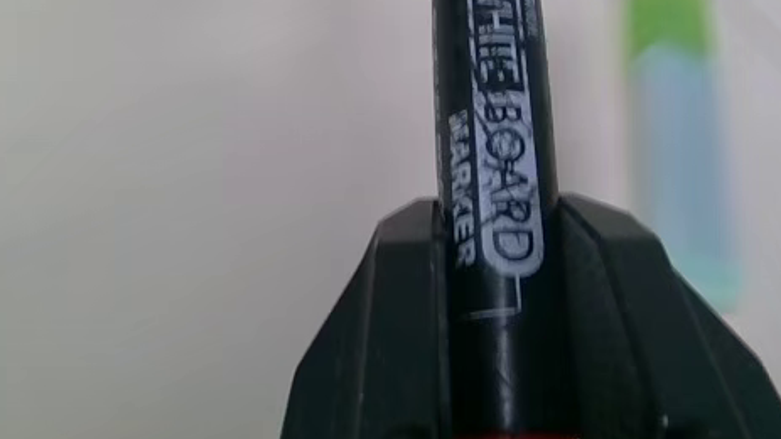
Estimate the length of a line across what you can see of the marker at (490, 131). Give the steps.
Physical size ≈ 1.6 cm
Edges: (436, 134), (550, 128)
Size in pixels = √((550 − 436)² + (134 − 128)²) = 114 px
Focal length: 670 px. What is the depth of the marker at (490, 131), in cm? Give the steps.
Distance = focal length × physical size / size in pixels = 670 × 1.6 / 114 = 9.4 cm
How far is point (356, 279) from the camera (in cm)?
7.3
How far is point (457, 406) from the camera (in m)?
0.078
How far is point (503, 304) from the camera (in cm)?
8.0
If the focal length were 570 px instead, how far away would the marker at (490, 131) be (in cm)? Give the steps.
Distance = focal length × physical size / size in pixels = 570 × 1.6 / 114 = 8.0 cm
